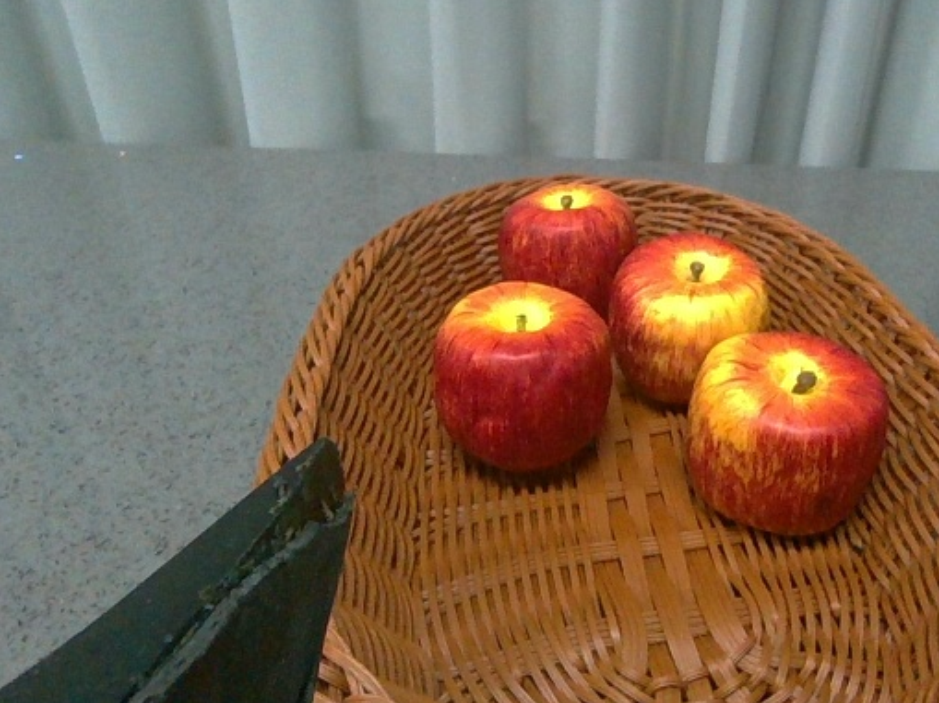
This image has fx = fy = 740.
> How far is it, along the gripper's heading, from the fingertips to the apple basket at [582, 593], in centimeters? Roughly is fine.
Around 9 cm.
